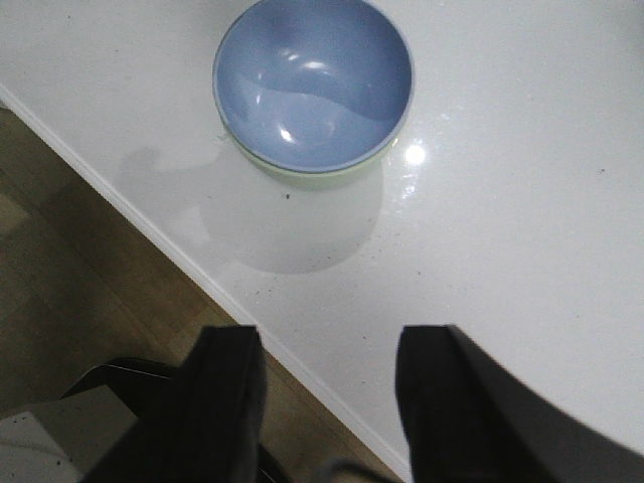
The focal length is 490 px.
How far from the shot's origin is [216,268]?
0.357m

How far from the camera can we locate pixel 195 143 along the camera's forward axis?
1.305 feet

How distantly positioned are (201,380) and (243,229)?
285 mm

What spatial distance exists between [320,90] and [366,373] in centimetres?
21.8

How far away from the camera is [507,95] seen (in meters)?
0.417

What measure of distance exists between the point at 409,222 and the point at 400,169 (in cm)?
4.6

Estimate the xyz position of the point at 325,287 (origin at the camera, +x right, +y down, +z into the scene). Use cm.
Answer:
(0.5, 4.1, 35.1)

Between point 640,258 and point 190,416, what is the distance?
0.377 meters

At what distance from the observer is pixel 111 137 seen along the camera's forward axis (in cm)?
39.8

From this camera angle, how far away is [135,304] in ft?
3.686

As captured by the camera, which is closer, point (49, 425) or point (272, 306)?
point (272, 306)

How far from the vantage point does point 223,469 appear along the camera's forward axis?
0.070m

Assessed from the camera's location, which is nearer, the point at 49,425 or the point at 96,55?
the point at 96,55

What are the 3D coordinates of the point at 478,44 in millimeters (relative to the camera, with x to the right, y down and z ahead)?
(140, -162, 438)

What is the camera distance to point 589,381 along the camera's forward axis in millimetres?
327

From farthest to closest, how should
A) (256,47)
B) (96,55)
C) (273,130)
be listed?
(96,55), (273,130), (256,47)

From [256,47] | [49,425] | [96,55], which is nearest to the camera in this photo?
[256,47]

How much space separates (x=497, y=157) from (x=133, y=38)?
12.82 inches

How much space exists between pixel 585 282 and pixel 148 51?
39.4cm

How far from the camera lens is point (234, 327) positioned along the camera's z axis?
104 mm

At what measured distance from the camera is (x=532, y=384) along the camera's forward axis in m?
0.326

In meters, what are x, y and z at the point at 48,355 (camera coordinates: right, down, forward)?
(-0.582, 0.271, 1.078)

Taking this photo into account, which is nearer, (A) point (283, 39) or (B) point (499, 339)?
(B) point (499, 339)
